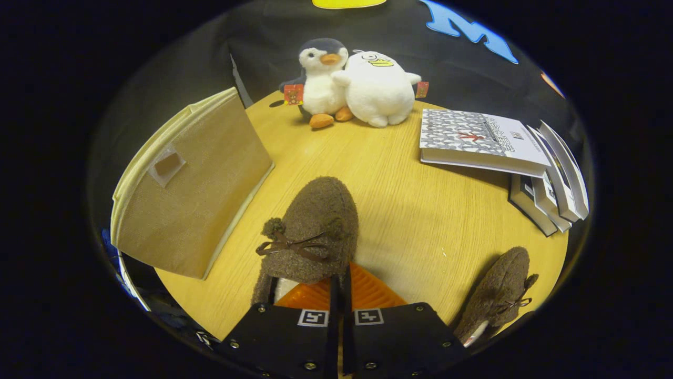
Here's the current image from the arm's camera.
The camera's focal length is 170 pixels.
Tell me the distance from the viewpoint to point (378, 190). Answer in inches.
9.7 in
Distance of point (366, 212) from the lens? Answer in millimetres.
230 mm
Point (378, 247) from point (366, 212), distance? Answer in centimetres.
5.6 cm
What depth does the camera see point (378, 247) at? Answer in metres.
0.203 m
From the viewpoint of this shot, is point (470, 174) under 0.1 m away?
no
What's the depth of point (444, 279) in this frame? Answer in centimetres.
16.5 cm
